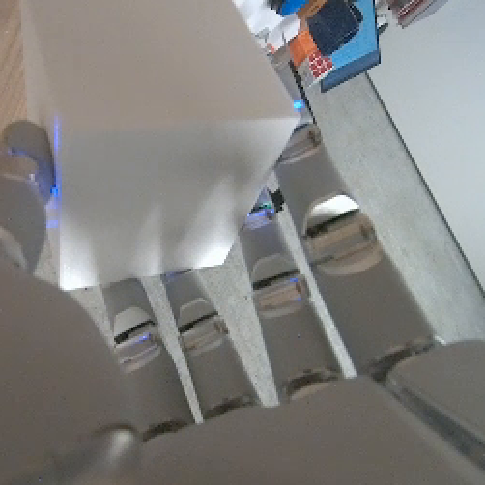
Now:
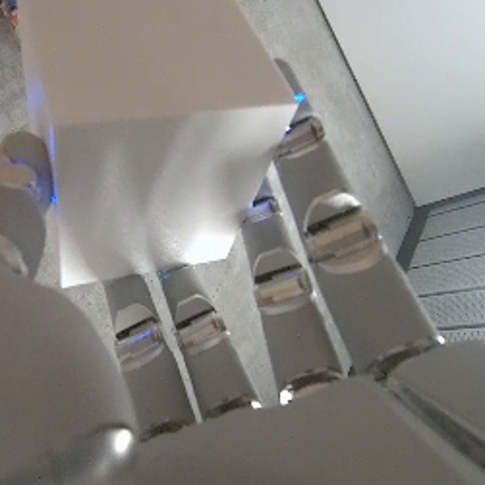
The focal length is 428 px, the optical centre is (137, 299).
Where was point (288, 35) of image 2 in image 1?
[383, 193]
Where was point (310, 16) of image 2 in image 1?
[405, 176]
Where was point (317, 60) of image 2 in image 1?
[413, 217]
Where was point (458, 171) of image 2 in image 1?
out of view
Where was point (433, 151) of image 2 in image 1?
out of view
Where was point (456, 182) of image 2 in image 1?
out of view
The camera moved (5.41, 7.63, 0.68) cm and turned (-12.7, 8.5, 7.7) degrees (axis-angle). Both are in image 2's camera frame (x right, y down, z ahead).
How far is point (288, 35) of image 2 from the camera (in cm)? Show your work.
In image 1: (383, 193)
Lens distortion: small, but non-square pixels can throw off triangulation
Estimated depth ≈ 185.1 cm
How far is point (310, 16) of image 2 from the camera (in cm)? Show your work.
In image 1: (405, 176)
Lens distortion: small, but non-square pixels can throw off triangulation
Estimated depth ≈ 196.7 cm
